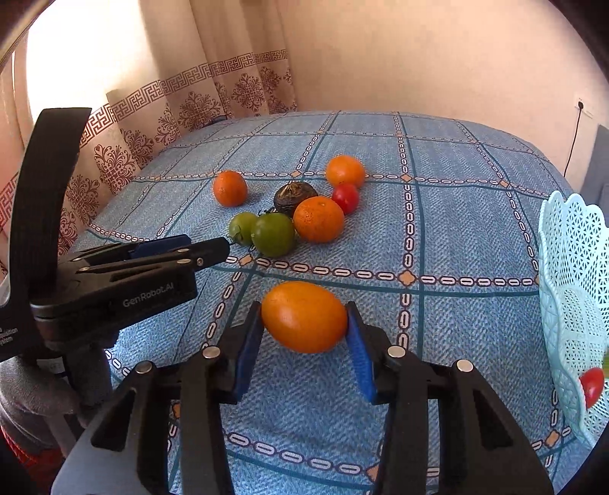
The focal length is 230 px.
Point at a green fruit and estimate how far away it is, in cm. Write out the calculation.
Pixel: (273, 229)
Edge pixels: (272, 213), (272, 257)
Size in the image = 257 - 213 = 44 px
Real size ≈ 3.4 cm
Distance from the camera = focal length * real size / size in the image = 230 * 3.4 / 44 = 17.8 cm
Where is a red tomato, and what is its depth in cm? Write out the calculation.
Pixel: (345, 195)
Edge pixels: (337, 185), (356, 207)
Size in the image = sqrt((356 - 337)^2 + (207 - 185)^2) = 29 px
Real size ≈ 2.6 cm
Distance from the camera = focal length * real size / size in the image = 230 * 2.6 / 29 = 20.6 cm
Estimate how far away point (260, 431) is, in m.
0.102
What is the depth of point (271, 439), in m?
0.099
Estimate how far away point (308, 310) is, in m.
0.103
